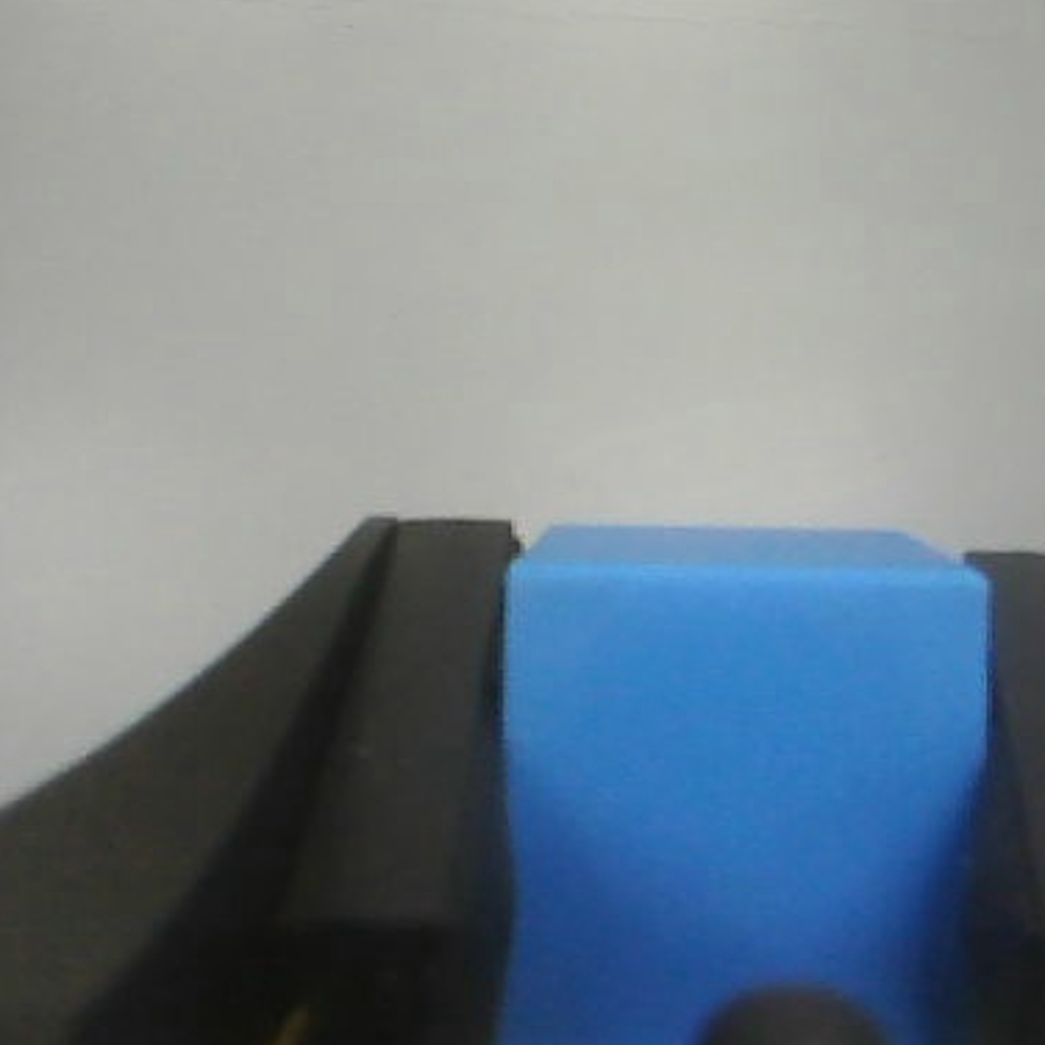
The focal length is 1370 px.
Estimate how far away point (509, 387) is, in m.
1.352
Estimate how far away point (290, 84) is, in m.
1.641
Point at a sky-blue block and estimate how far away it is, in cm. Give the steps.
Pixel: (749, 765)
Opposite edges: (510, 795), (974, 807)
Span in the image = sqrt((974 - 510)**2 + (807 - 795)**2) = 464 px
Real span ~ 3.2 cm
Depth = focal length * real span / span in the image = 1370 * 3.2 / 464 = 9.4 cm
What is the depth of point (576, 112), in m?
1.655
